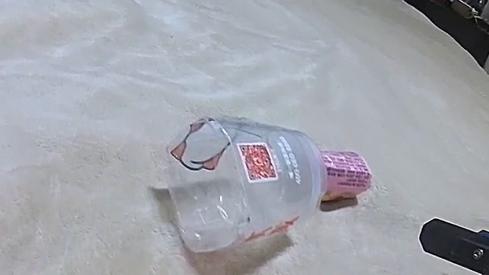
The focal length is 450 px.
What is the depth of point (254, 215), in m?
0.222
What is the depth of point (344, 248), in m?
0.296
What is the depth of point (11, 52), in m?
0.317
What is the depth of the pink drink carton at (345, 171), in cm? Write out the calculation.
True size ≈ 3.6 cm
Opposite edges: (345, 150), (347, 198)
Size in the image = √((347 − 345)² + (198 − 150)²) = 48 px
Distance = focal length × true size ÷ size in the image = 450 × 3.6 ÷ 48 = 33.8 cm
